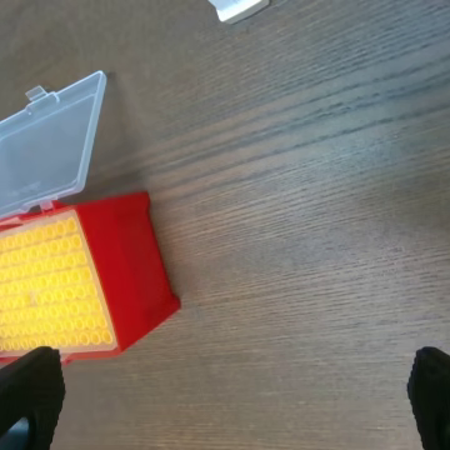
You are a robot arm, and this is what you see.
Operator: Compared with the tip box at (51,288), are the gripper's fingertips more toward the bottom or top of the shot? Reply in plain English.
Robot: The gripper's fingertips are closer to the bottom edge than the tip box at (51,288).
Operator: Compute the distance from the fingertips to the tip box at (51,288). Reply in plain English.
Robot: Measured at the fingertips, my distance to the tip box at (51,288) is 6.8 inches.
